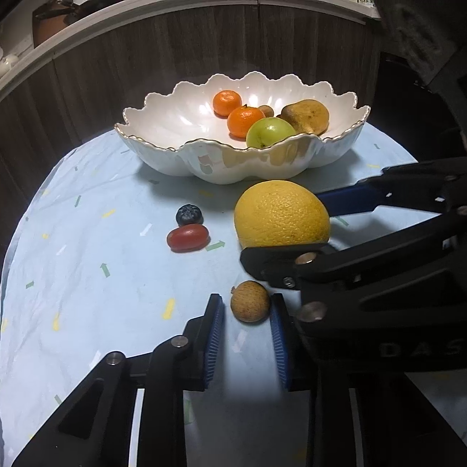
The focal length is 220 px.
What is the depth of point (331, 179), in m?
0.20
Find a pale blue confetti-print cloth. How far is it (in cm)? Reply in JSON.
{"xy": [79, 287], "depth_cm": 13.5}
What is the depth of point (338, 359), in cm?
5.0
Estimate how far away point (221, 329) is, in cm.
11.8
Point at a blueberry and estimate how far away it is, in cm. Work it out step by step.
Pixel: (189, 214)
Endpoints: (175, 216), (201, 213)
Size in pixels = √((201 - 175)² + (216 - 213)²) = 26 px
Real size ≈ 2.1 cm
Distance = focal length × real size / size in pixels = 220 × 2.1 / 26 = 17.8 cm
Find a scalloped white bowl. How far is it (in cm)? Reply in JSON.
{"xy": [212, 169], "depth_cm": 14.7}
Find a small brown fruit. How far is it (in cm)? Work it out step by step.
Pixel: (250, 301)
Endpoints: (248, 280), (251, 324)
Size in pixels = √((251 - 248)² + (324 - 280)²) = 44 px
Real size ≈ 2.4 cm
Distance = focal length × real size / size in pixels = 220 × 2.4 / 44 = 12.0 cm
